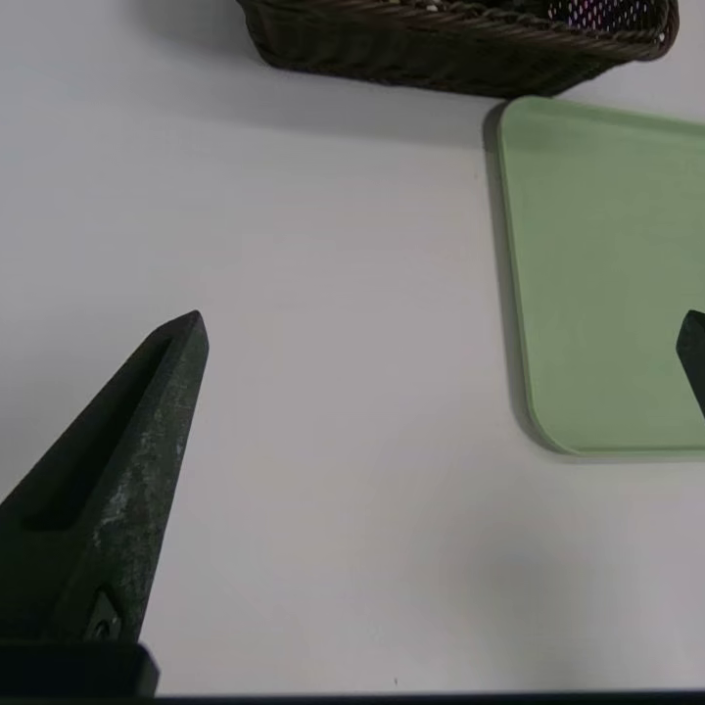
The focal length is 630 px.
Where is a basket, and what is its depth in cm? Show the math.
Position in the image: (488, 47)
Opposite edges: (258, 48), (668, 48)
Apparent span = 668 − 258 = 410 px
Actual span ≈ 26.1 cm
Depth = focal length × actual span / apparent span = 630 × 26.1 / 410 = 40.1 cm
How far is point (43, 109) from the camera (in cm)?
38.3
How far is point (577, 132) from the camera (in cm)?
47.8
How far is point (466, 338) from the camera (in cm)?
40.4
